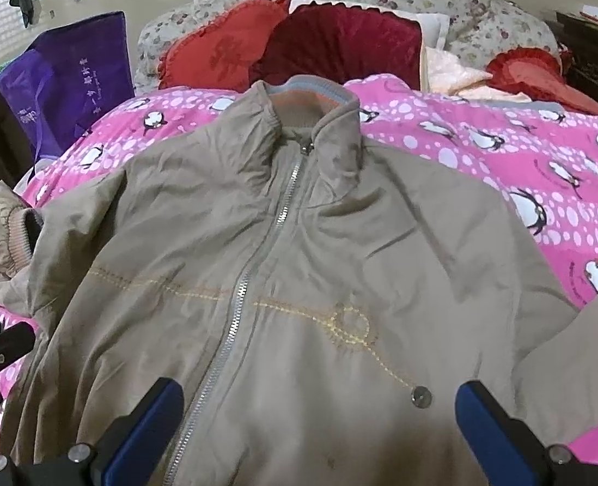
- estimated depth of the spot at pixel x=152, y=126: 42 cm
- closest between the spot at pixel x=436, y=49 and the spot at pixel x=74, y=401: The spot at pixel x=74, y=401
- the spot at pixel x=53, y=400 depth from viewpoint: 18 cm
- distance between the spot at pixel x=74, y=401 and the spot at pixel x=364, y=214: 27 cm
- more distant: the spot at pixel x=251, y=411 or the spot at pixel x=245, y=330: The spot at pixel x=245, y=330
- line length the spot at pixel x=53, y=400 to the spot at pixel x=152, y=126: 37 cm
